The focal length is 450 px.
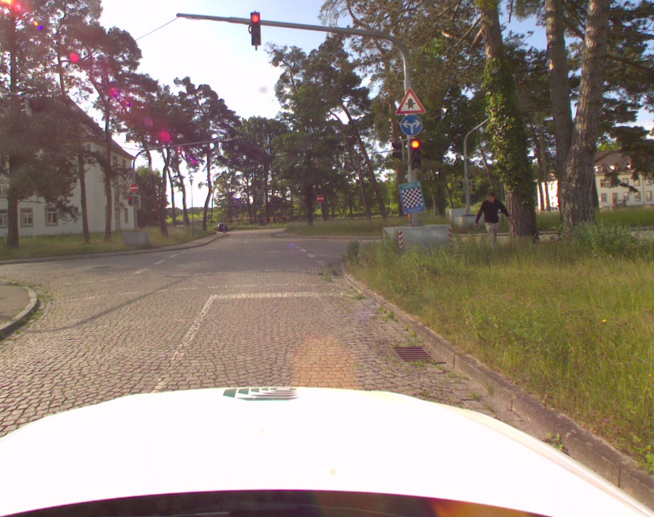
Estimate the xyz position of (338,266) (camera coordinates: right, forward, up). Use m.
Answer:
(0.23, 14.07, -0.20)

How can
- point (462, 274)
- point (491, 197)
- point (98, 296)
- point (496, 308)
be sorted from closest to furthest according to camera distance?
1. point (496, 308)
2. point (462, 274)
3. point (98, 296)
4. point (491, 197)

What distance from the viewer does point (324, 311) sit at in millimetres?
7610

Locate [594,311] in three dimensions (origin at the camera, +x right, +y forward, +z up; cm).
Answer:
(298, 584, -56)

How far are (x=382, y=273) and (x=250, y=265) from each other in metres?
6.69

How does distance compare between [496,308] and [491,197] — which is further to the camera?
[491,197]

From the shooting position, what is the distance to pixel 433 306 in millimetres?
6663

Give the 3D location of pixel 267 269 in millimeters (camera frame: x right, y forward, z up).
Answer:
(-1891, 13576, -319)

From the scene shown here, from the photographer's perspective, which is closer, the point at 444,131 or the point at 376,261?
the point at 376,261

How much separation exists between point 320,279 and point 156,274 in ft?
17.9

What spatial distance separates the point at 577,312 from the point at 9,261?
2418cm

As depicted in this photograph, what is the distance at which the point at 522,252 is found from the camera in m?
11.4

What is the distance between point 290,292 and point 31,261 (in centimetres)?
1822

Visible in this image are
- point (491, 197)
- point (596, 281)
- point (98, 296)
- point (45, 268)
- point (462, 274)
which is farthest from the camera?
point (45, 268)

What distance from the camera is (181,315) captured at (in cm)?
738

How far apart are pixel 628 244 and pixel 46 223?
54380 mm

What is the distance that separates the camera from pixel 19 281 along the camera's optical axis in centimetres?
1377

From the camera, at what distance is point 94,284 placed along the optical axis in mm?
12070

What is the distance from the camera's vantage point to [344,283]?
1089 centimetres

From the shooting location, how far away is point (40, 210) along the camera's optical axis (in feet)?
157

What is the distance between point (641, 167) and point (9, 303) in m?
43.3

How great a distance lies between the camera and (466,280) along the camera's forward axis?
26.6ft
